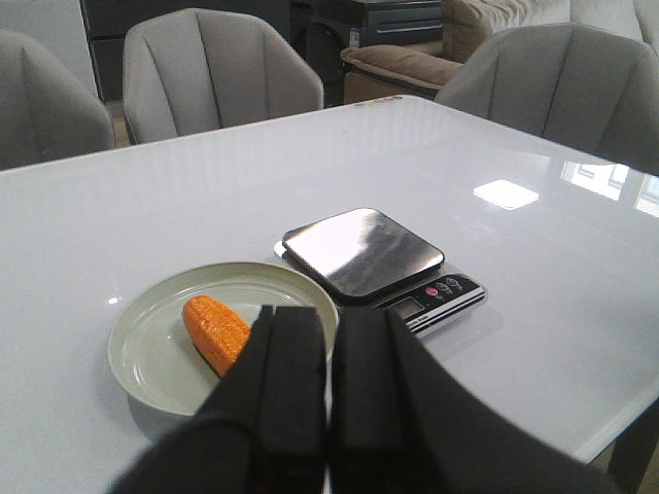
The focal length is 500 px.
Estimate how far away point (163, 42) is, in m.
1.17
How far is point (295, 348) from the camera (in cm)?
9.5
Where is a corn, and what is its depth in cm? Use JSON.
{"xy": [218, 331], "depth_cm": 41.2}
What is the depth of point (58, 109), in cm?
101.0
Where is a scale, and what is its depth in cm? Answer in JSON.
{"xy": [362, 256], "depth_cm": 53.0}
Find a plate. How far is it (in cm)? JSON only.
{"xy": [157, 364], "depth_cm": 42.6}
